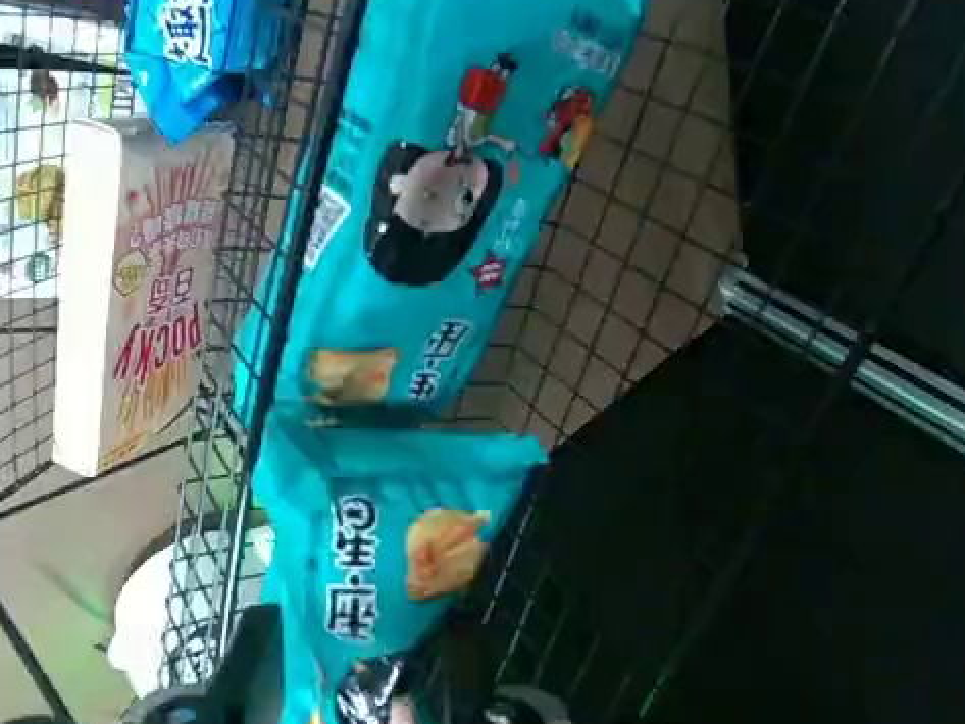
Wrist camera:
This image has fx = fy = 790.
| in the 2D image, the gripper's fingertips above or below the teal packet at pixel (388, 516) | below |
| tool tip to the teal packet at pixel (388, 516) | 0.026 m |
